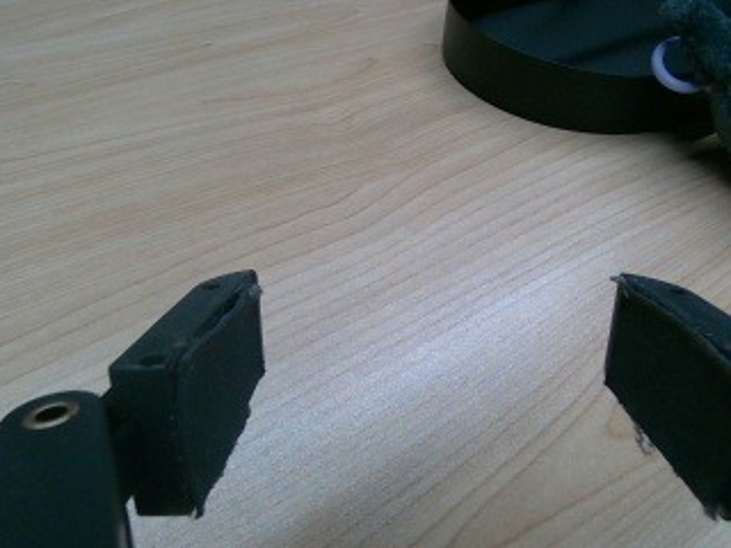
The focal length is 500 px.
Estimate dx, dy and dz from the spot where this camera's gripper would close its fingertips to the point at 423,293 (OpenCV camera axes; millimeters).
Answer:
(6, -1, 62)

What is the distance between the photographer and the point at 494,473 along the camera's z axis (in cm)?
13.4

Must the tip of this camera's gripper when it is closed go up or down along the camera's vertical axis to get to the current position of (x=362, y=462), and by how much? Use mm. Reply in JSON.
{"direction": "down", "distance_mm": 44}

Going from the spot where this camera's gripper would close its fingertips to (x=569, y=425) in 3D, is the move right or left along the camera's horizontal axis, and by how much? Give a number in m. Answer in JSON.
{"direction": "right", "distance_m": 0.045}

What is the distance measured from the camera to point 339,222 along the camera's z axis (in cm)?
19.6

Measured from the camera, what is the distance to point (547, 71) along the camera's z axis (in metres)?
0.225

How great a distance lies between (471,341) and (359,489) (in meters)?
0.059

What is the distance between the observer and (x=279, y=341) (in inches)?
6.36

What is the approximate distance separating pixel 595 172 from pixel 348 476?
0.170m

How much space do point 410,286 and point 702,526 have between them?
0.108 m

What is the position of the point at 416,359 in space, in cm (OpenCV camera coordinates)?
(1.7, 2.7, 15.8)

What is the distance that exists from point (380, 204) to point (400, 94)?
85mm

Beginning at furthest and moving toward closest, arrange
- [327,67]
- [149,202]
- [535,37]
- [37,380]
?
[535,37], [327,67], [149,202], [37,380]

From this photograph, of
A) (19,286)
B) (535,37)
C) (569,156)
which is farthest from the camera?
(535,37)

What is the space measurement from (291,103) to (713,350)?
8.80 inches

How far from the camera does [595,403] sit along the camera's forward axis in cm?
14.8

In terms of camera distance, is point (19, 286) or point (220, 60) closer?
point (19, 286)

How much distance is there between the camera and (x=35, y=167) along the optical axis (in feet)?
0.706

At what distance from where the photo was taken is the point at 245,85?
26.0 cm

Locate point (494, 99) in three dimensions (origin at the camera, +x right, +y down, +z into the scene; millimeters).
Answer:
(66, -89, 249)

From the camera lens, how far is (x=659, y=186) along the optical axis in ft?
0.702

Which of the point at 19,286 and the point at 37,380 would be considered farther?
the point at 19,286

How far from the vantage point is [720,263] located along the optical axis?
185 mm

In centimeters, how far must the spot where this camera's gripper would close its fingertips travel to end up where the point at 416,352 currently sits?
5.0

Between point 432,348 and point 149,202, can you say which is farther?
point 149,202

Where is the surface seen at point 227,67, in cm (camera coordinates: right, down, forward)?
(-7.4, -11.2, 27.1)

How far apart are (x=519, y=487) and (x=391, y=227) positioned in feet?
0.341
